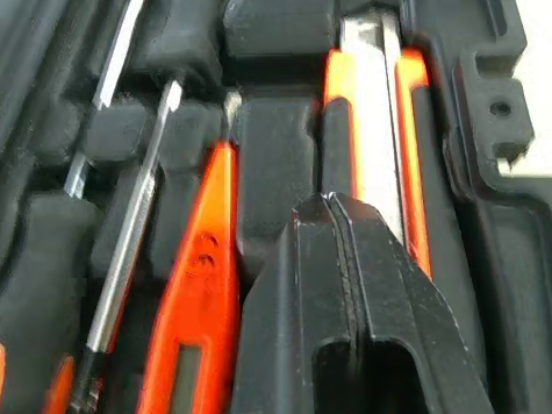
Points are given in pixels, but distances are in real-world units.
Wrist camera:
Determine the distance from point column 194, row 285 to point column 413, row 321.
60 mm
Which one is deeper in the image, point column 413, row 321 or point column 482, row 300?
Point column 482, row 300
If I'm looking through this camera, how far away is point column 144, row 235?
122 mm
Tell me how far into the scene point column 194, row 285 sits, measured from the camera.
108 mm
